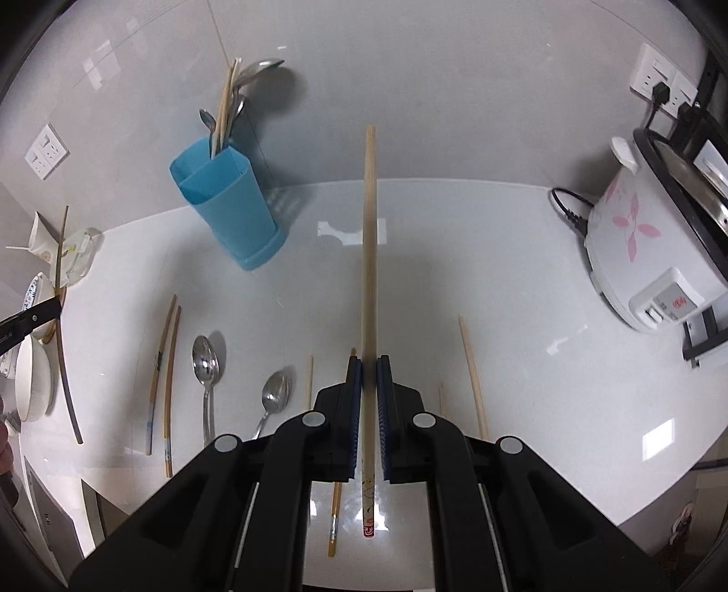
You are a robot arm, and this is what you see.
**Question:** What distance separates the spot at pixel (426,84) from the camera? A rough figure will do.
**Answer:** 25 centimetres

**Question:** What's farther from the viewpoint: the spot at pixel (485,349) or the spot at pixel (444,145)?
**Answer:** the spot at pixel (444,145)

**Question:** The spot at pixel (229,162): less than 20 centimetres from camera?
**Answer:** no

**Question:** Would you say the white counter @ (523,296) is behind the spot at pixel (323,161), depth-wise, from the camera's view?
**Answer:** no

